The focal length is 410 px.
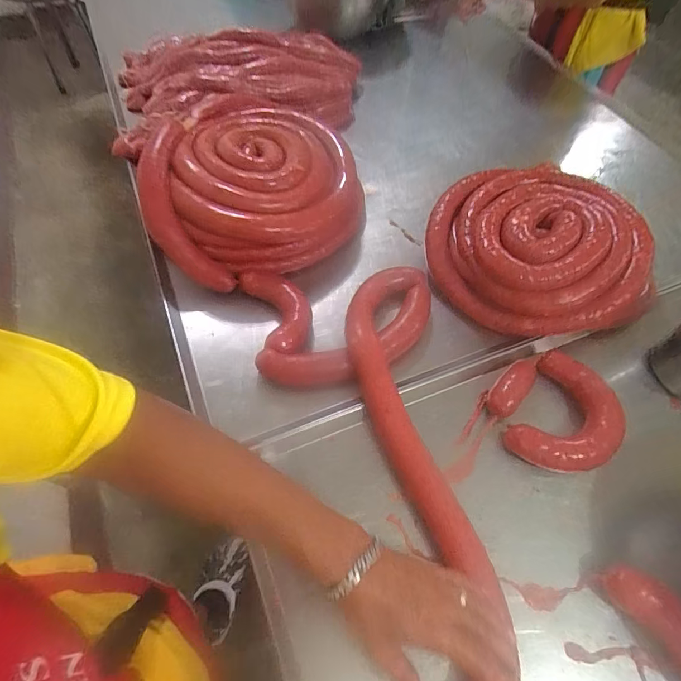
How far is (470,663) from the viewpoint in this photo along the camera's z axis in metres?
0.32

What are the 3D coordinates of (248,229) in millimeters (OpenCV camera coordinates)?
(-127, -153, 567)

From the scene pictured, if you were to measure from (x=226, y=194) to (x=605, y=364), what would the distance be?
622 mm

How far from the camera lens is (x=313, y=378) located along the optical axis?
531 mm

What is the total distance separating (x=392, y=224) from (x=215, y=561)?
96.0cm

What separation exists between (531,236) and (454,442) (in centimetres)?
29.9

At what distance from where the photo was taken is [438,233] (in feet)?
2.10

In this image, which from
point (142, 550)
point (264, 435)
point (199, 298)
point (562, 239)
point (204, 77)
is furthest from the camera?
point (142, 550)

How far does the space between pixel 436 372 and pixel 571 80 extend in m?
0.98

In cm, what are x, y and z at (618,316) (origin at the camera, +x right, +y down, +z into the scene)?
(39.0, -3.3, 57.7)

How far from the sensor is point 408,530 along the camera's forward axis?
452mm

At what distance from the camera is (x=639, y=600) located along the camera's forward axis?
406 millimetres

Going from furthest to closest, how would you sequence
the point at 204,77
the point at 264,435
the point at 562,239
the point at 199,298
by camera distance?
1. the point at 204,77
2. the point at 199,298
3. the point at 562,239
4. the point at 264,435

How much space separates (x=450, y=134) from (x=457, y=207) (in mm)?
314

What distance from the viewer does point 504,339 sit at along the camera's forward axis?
0.59 m

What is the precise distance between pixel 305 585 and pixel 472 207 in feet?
1.81

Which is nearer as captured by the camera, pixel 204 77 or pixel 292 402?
pixel 292 402

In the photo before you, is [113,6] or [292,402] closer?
[292,402]

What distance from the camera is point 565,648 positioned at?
15.82 inches

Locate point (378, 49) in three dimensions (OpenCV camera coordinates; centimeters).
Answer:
(9.2, -71.3, 100.8)

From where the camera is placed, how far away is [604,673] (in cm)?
39.3

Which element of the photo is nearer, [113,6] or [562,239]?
[562,239]

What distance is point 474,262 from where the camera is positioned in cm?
58.1
